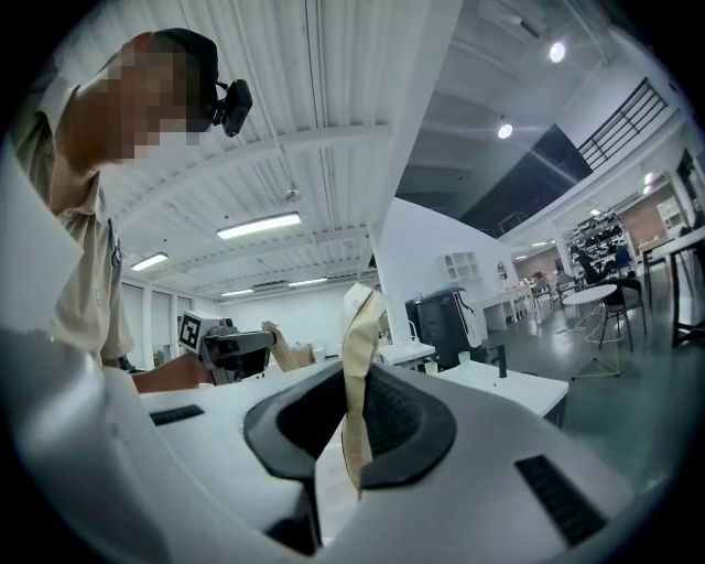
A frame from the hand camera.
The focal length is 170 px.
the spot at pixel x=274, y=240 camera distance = 10 feet
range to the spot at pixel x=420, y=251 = 12 feet
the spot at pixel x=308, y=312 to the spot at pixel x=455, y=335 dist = 16 feet
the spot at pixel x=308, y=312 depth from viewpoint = 19 feet
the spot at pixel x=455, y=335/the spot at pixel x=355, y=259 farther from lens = the spot at pixel x=355, y=259
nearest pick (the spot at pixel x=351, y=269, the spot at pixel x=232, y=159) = the spot at pixel x=232, y=159
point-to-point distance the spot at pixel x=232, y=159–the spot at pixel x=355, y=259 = 13 feet
